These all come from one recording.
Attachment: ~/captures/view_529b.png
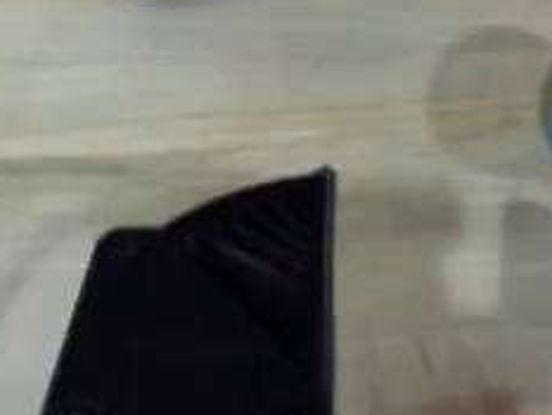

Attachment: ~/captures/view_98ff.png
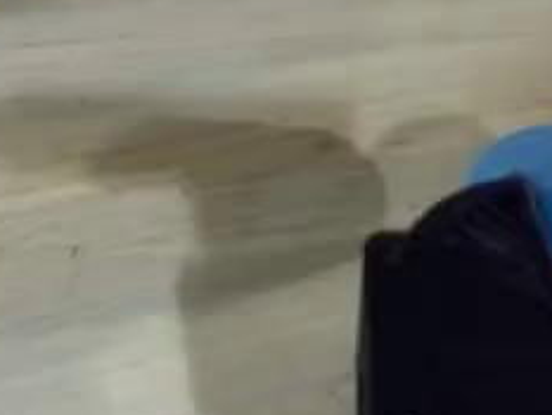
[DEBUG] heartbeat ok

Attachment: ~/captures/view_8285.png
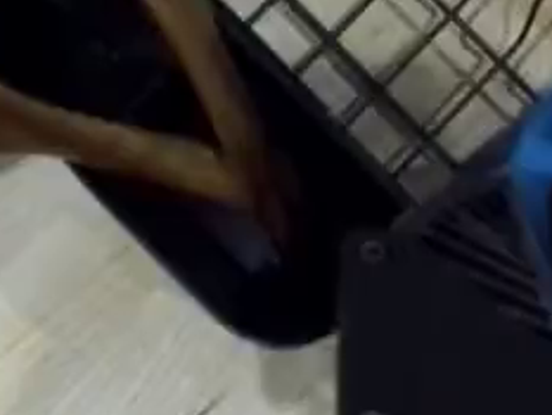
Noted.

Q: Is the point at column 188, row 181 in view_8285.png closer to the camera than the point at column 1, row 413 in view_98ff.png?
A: yes
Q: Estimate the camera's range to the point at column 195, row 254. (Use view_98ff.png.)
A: 353 mm
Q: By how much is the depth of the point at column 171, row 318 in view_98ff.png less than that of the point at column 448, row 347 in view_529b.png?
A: 61 mm
